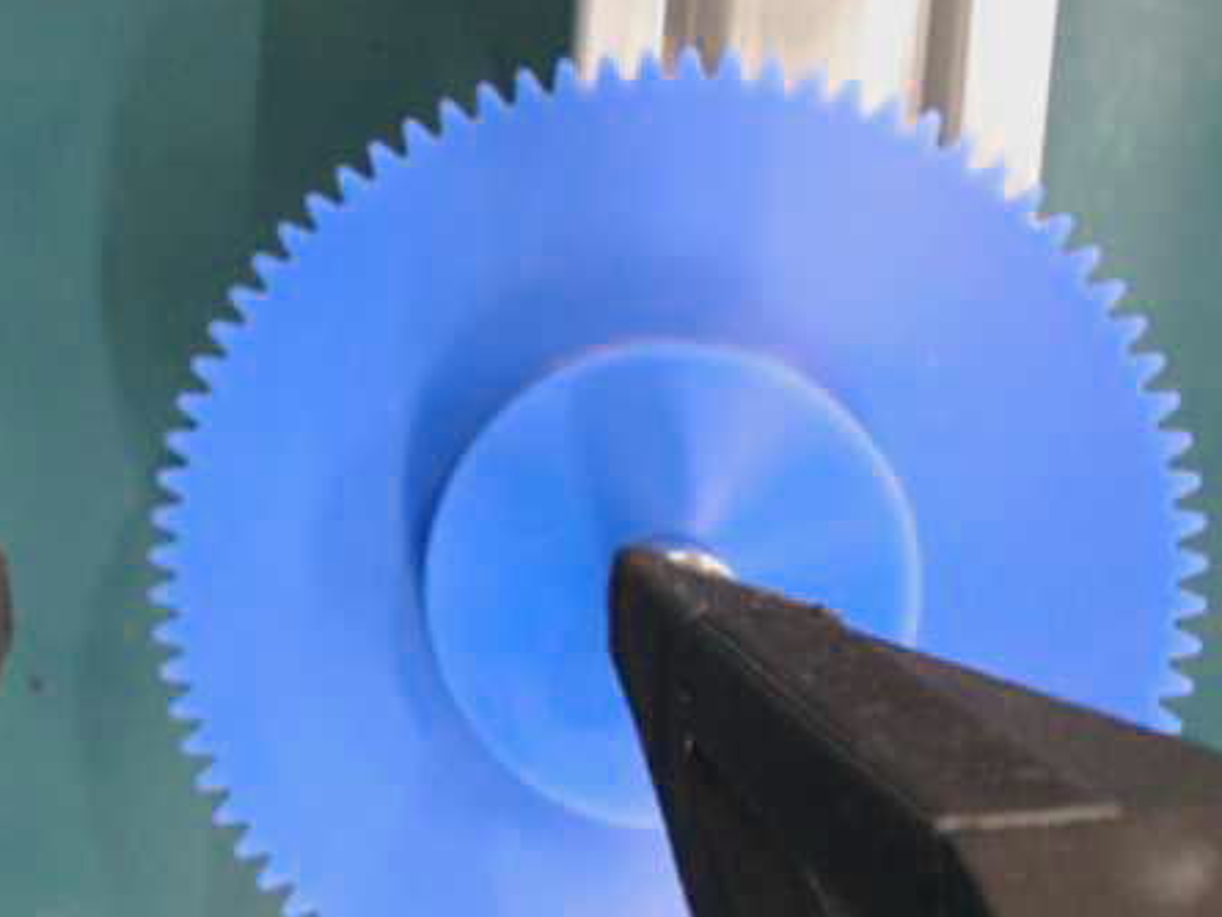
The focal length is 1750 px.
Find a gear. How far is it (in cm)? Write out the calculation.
Position in the image: (714, 315)
Endpoints: (236, 822), (1066, 223)
Size in the image = sqrt((1066 - 236)^2 + (822 - 223)^2) = 1024 px
True size: about 10.5 cm
Distance = focal length * true size / size in the image = 1750 * 10.5 / 1024 = 17.9 cm
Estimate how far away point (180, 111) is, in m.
0.237
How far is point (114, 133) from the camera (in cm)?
23.9
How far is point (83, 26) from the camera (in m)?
0.238
